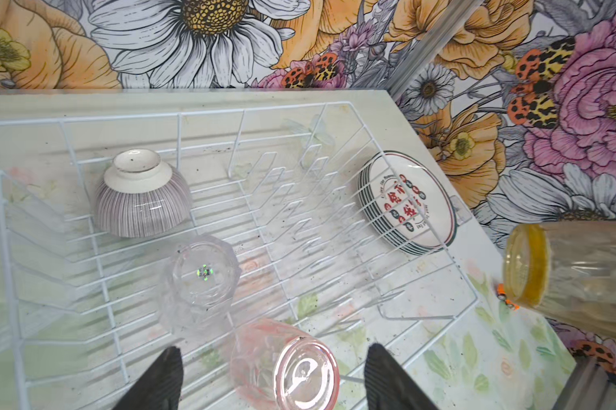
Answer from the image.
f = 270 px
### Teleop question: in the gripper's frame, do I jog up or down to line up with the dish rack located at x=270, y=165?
down

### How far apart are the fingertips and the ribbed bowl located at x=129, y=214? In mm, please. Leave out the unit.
253

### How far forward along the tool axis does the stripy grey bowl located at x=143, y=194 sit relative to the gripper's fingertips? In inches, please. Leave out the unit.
8.2

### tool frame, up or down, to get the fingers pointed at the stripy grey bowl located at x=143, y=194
down

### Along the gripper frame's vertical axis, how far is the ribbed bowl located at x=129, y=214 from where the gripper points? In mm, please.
down 49

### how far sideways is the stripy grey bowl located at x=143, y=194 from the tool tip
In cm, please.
left 13.8

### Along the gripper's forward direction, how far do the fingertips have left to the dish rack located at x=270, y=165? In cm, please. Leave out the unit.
39.7

